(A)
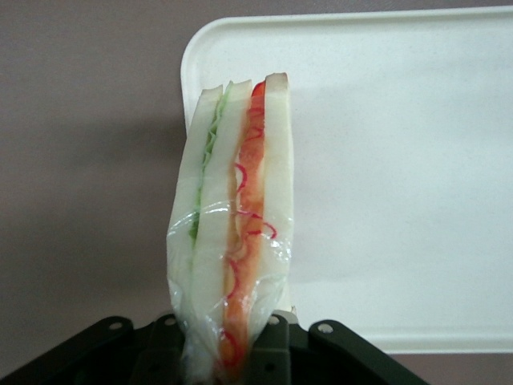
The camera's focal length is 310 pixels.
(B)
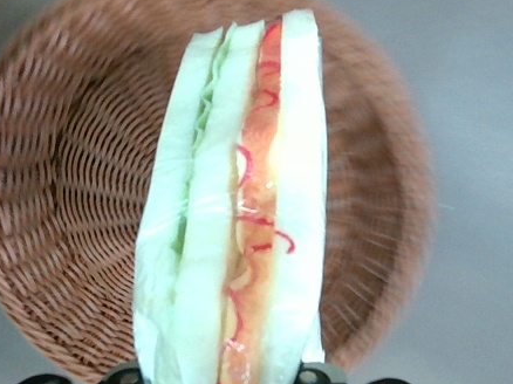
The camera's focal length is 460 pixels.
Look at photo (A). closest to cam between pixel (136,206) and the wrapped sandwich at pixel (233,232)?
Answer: The nearer one is the wrapped sandwich at pixel (233,232).
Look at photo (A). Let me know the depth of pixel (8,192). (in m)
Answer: Pixel (8,192) sits about 0.243 m away.
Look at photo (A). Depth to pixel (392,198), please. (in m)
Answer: Roughly 0.239 m.
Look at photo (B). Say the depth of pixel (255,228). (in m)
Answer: About 0.116 m from the camera.
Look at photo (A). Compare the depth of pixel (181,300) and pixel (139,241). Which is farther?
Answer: Pixel (139,241) is the more distant one.
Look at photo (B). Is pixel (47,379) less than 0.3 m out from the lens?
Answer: yes
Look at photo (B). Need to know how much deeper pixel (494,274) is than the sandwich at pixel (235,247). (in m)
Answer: by 0.222 m
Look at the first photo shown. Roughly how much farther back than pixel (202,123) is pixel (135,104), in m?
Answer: Looks like 0.070 m.
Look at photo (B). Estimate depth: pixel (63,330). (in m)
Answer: Somewhere near 0.315 m.
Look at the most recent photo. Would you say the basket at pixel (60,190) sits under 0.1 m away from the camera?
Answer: no
